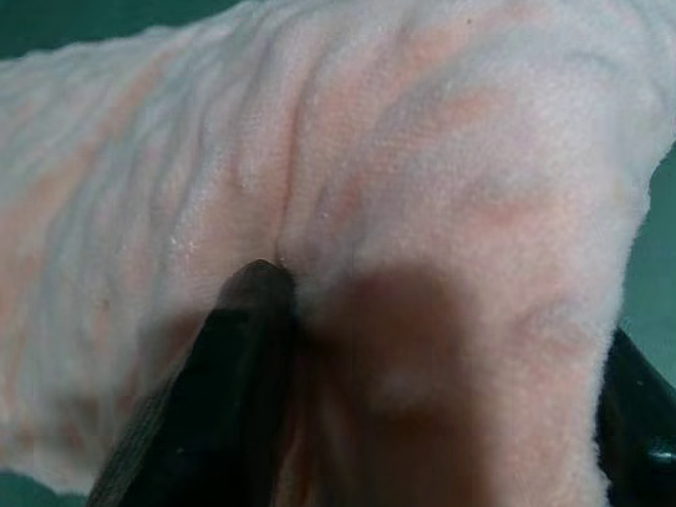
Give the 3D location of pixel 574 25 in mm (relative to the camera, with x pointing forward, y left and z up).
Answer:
(78, -37, 36)

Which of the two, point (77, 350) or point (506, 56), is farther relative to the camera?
point (77, 350)

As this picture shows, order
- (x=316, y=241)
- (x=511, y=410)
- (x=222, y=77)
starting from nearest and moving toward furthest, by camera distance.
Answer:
(x=511, y=410) → (x=316, y=241) → (x=222, y=77)

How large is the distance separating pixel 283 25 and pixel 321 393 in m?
0.070

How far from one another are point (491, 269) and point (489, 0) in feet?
0.155

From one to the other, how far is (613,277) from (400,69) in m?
0.044

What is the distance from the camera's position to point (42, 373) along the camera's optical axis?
126 millimetres

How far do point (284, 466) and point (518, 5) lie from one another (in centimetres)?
8.5

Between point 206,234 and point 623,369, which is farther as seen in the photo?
point 206,234

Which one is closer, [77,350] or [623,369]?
[623,369]

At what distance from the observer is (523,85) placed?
0.218 feet

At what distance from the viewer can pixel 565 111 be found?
65 mm

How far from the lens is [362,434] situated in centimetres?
7.1

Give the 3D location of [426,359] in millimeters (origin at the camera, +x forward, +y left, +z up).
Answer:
(63, -11, -13)

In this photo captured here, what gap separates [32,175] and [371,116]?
112 mm

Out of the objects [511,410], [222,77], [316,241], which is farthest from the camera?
[222,77]

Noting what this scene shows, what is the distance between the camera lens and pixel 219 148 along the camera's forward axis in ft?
0.330

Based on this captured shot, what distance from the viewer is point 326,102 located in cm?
8.6

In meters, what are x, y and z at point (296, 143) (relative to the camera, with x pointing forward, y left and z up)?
(0.091, 0.007, 0.020)

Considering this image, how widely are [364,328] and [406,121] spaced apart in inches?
1.19

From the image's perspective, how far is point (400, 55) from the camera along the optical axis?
0.080 meters

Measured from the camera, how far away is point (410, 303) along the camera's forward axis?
0.211ft

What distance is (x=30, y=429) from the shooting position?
0.129 m
